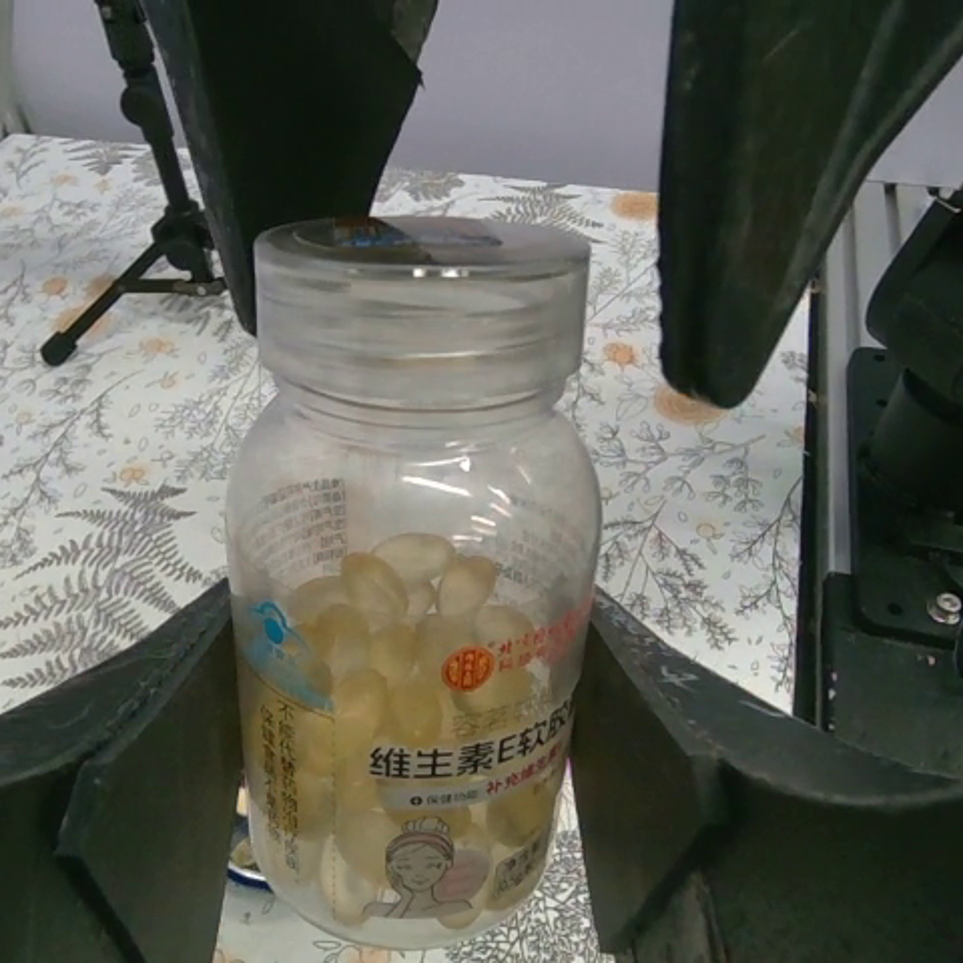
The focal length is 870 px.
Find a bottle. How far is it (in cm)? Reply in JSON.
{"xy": [412, 492], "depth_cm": 9.5}
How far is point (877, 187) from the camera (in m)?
0.640
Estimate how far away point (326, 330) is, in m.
0.090
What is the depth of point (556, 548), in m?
0.103
